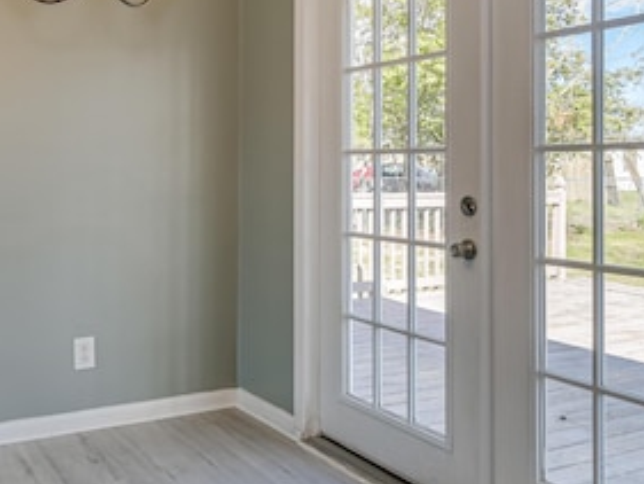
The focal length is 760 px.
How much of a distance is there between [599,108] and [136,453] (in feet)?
7.04

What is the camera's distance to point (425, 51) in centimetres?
267

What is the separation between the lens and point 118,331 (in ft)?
11.0

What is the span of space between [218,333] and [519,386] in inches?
63.6

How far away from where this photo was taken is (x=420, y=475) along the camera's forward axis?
285cm

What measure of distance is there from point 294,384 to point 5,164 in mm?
1548

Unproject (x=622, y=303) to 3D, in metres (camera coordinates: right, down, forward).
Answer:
(0.78, 0.15, 2.17)

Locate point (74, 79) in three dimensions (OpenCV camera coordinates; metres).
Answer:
(-1.07, -0.70, 3.11)

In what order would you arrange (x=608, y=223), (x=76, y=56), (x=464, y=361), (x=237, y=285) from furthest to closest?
(x=237, y=285), (x=76, y=56), (x=464, y=361), (x=608, y=223)

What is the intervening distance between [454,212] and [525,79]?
1.68ft

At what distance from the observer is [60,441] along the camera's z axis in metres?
3.17

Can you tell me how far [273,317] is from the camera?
348 cm

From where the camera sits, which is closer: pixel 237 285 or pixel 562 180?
pixel 562 180

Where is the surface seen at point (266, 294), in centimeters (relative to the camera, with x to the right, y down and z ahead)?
(-26, 23, 352)

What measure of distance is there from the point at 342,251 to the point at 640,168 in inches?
51.9

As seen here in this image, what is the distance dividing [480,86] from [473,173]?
0.28m

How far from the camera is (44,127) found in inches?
121

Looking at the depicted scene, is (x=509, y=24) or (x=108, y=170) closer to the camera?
(x=509, y=24)

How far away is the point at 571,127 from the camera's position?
2.24 m

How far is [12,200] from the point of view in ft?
9.92

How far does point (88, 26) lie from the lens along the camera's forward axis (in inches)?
123

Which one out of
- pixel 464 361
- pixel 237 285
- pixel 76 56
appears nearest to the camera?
pixel 464 361

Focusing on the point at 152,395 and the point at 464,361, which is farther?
the point at 152,395
